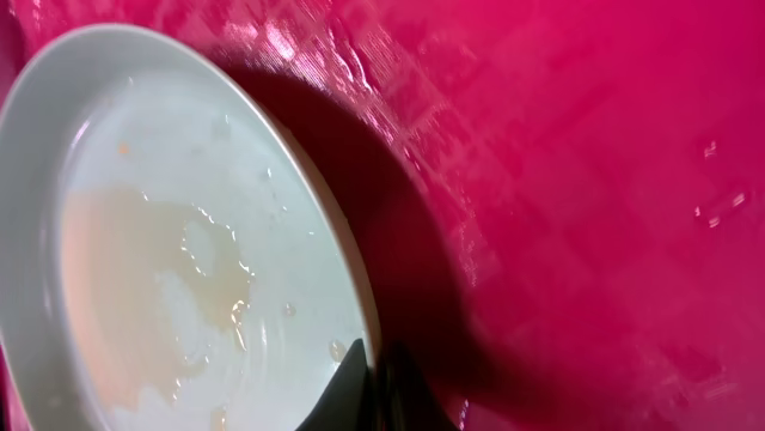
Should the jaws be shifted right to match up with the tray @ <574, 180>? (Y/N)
Y

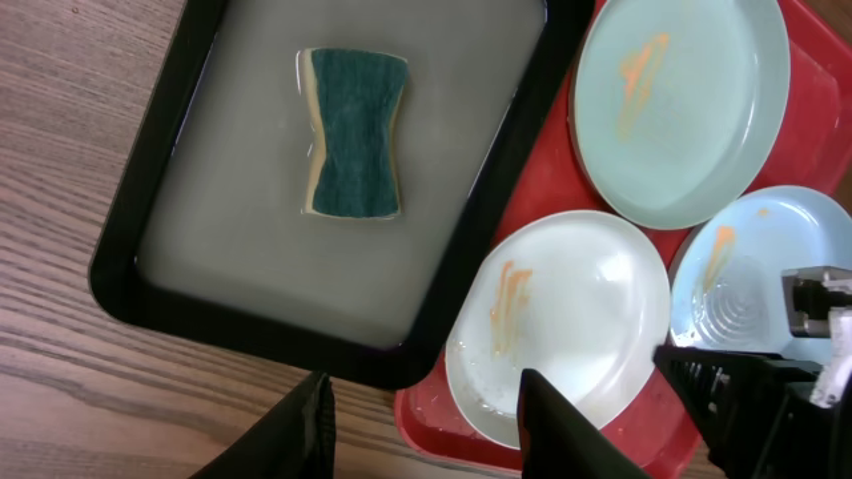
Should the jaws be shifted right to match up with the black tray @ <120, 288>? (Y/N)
N

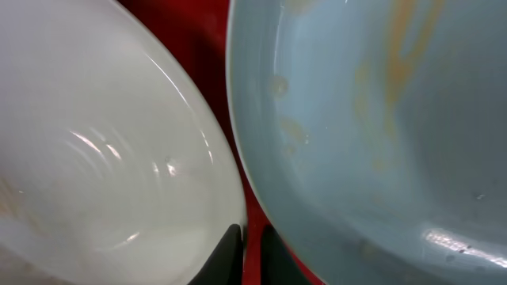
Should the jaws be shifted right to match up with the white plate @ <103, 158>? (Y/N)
N

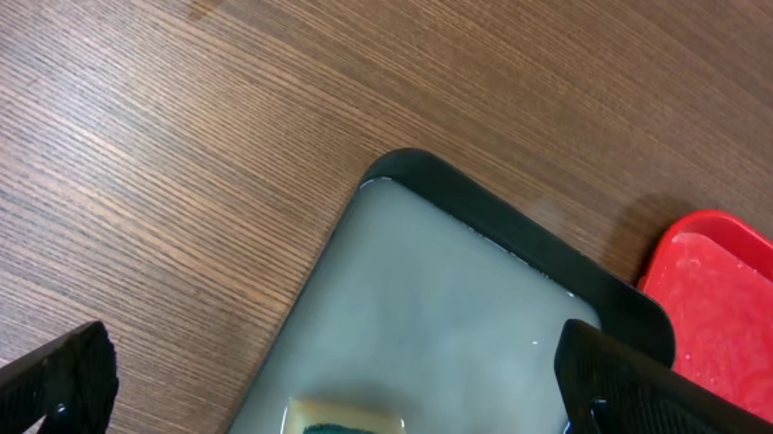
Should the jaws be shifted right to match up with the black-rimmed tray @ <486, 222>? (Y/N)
Y

